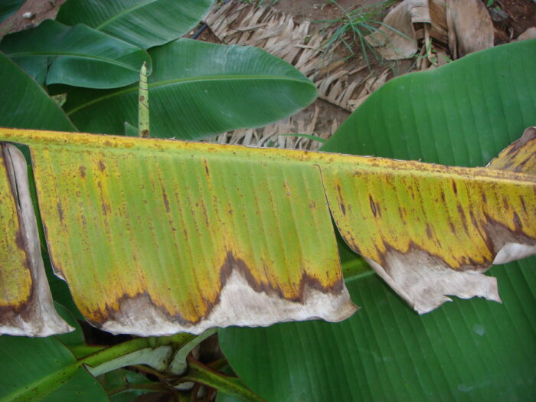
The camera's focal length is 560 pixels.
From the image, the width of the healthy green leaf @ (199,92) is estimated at nineteen centimetres.
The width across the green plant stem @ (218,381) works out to three centimetres.
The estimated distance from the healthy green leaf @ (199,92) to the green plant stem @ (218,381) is fifty-five centimetres.
